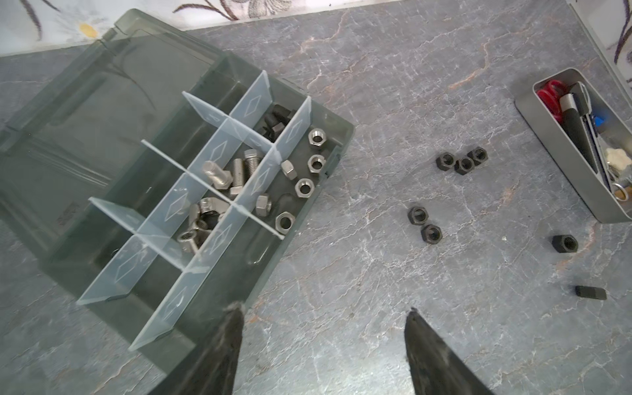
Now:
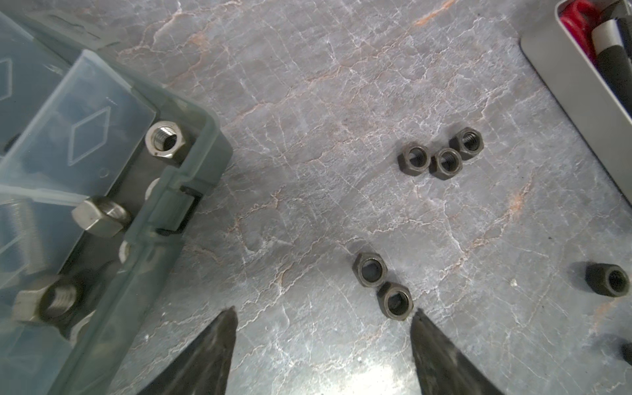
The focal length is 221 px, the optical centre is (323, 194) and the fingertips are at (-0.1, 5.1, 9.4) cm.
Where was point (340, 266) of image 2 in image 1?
[401, 213]
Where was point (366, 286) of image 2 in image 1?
[416, 224]
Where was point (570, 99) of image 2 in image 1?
[545, 137]
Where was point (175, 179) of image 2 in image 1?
[337, 152]
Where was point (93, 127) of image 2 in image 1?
[296, 127]
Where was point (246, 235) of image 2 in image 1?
[351, 190]
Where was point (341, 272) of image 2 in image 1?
[401, 217]
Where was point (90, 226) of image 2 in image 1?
[288, 171]
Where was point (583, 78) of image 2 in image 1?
[550, 125]
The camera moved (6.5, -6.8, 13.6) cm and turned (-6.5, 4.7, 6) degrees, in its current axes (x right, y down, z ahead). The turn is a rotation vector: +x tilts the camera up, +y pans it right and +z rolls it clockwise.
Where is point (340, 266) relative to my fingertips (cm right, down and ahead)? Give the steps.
Match in image 1: (401, 213)
Lens distortion: small
Without the rotation = (401, 213) rotated by (6.5, -4.7, -6) degrees = (381, 181)
Shift in y = 181 - 266 = -85 px
Pixels from centre = 181 - 194 = -13 px
Depth = (focal length × move down - pixels from centre × move ahead) / shift = (221 × (-6.8) - (-13) × 13.6) / (-85) = (-1502.8 - (-176.8)) / (-85) = -1326 / (-85) = 15.6 cm
Right of the camera ≈ 1.2 cm
Down from the camera ≈ 4.7 cm
Offset = (right, down, depth) - fingertips = (1.2, 4.7, 15.6) - (-0.1, 5.1, 9.4) = (1.3, -0.4, 6.2) cm
Between the fingers? no
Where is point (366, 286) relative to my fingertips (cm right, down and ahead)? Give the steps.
Match in image 1: (416, 224)
Lens distortion: small
Without the rotation = (416, 224) rotated by (6.5, -4.7, -6) degrees = (396, 190)
Shift in y = 190 - 286 = -96 px
Pixels from centre = 190 - 194 = -4 px
Depth = (focal length × move down - pixels from centre × move ahead) / shift = (221 × (-6.8) - (-4) × 13.6) / (-96) = (-1502.8 - (-54.4)) / (-96) = -1448.4 / (-96) = 15.1 cm
Right of the camera ≈ 3.0 cm
Down from the camera ≈ 5.9 cm
Offset = (right, down, depth) - fingertips = (3.0, 5.9, 15.1) - (-0.1, 5.1, 9.4) = (3.1, 0.8, 5.7) cm
Between the fingers? no
